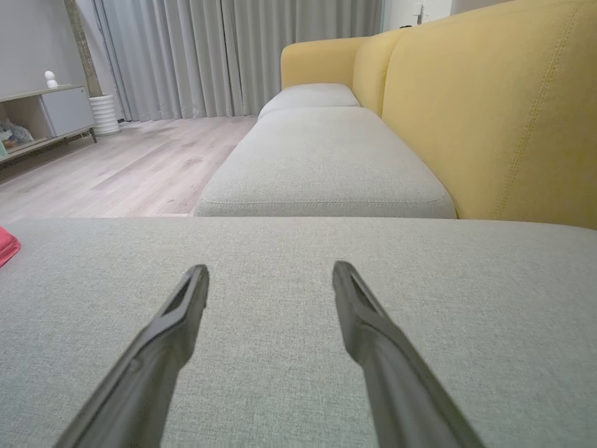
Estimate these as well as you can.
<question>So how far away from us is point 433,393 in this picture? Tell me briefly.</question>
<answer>Along the camera's viewing axis, point 433,393 is 0.065 m out.</answer>
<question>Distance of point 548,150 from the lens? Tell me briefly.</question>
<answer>Point 548,150 lies at roughly 0.519 m from the camera.</answer>
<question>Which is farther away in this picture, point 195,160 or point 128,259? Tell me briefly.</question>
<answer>For point 195,160 versus point 128,259, the deeper object is point 195,160.</answer>
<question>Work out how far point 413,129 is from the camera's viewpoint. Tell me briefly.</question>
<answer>Relative to the camera, point 413,129 sits at a depth of 1.027 m.</answer>
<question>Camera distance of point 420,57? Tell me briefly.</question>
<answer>Point 420,57 lies at roughly 1.033 m from the camera.</answer>
